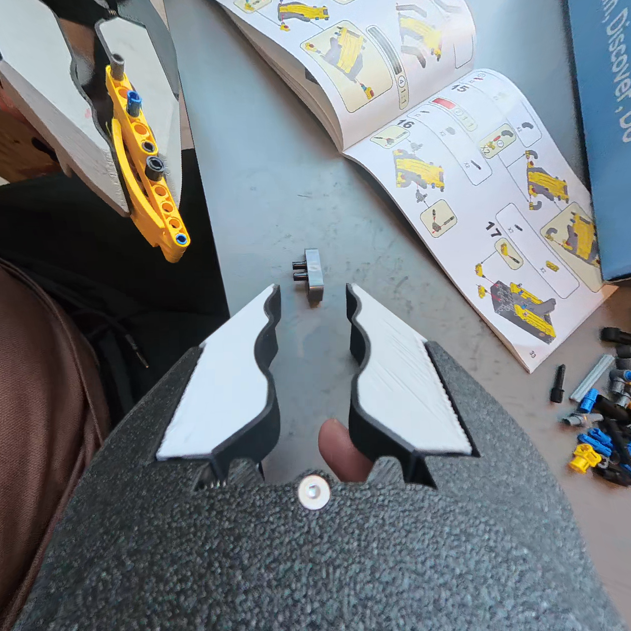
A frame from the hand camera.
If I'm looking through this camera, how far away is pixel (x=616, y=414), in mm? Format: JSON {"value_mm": 161}
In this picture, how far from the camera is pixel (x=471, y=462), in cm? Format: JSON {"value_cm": 6}
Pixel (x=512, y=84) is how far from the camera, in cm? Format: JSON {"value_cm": 19}
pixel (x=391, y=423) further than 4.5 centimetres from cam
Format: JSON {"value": true}
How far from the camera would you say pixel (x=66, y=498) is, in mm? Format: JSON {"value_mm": 182}
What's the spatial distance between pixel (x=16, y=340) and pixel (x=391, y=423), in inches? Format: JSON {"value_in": 10}
